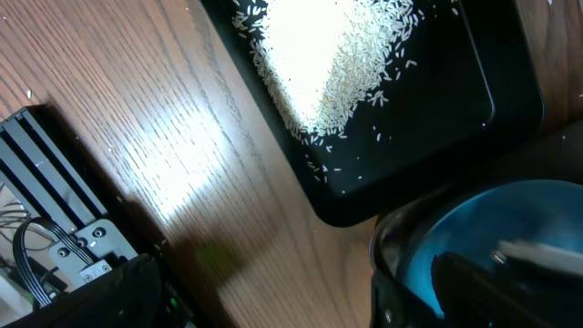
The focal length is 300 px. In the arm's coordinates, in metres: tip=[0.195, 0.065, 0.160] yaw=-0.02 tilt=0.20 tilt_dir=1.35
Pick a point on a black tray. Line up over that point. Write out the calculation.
Black tray: at (462, 113)
Where the gripper would land: (285, 157)
Offset right in the image: about 0.152 m
Offset up in the image: about 0.036 m
Image right, in the arm's axes = (cos(yaw), sin(yaw)) = (cos(-0.02), sin(-0.02)) = (1.000, -0.020)
Image up, in the arm's axes = (-sin(yaw), cos(yaw)) = (0.020, 1.000)
Move = offset right * image right + offset up * image up = 0.152 * (1.000, -0.020) + 0.036 * (0.020, 1.000) = (0.153, 0.033) m
Target = tip + move = (0.195, 0.065) + (0.153, 0.033) = (0.348, 0.098) m
Length of the move = sqrt(0.153^2 + 0.033^2) = 0.157 m
Already lined up (within 0.02 m)? 0.157 >= 0.02, so no
